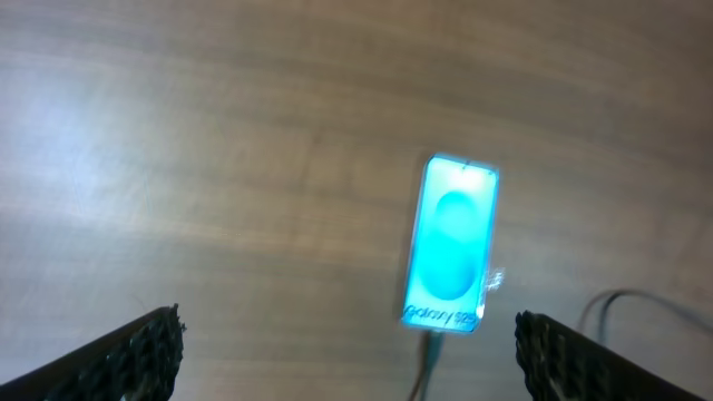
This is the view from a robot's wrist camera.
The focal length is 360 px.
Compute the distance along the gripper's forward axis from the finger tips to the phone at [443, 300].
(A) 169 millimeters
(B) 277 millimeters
(A)
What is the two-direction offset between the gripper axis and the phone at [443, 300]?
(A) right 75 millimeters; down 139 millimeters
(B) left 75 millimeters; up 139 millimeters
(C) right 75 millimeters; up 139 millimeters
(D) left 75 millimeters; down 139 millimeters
(A)
